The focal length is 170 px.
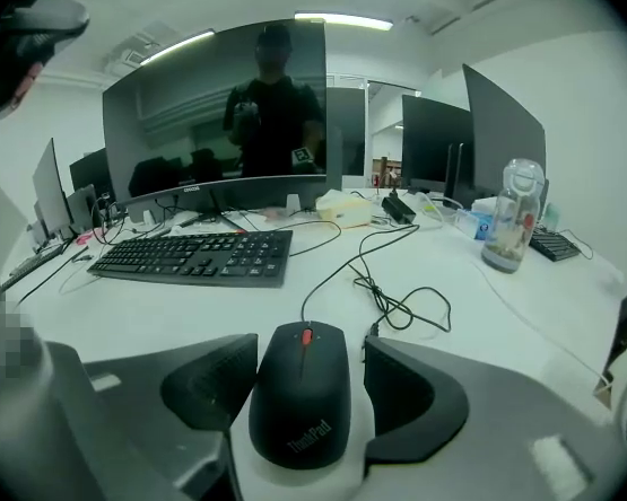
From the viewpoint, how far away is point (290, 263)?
0.244 m

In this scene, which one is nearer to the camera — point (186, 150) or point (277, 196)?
point (186, 150)

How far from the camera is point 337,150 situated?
1.485ft

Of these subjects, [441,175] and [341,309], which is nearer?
[341,309]

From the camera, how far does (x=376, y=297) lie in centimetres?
17.8

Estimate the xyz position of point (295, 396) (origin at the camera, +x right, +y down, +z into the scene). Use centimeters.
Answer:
(-0.8, 6.5, 6.1)

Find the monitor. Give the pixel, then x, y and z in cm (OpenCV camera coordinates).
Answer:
(229, 106), at (-16.6, -29.1, 26.2)

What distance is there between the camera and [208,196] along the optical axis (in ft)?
1.497

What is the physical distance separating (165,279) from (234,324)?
0.442 ft

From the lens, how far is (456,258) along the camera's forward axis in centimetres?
25.3

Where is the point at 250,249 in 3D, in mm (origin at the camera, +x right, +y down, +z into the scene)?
(-91, -1, 235)

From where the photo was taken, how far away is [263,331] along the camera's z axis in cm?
14.0

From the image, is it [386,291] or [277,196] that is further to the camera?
[277,196]

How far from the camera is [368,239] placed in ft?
1.049

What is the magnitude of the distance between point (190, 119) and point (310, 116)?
25.7cm

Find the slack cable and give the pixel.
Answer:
[399,300]

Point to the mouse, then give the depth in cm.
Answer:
(301,412), 5.6 cm

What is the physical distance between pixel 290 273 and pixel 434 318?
176 millimetres

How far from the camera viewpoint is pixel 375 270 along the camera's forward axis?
0.753 feet

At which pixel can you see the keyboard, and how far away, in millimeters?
(196, 254), 225 millimeters

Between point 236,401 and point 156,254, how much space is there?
0.957ft
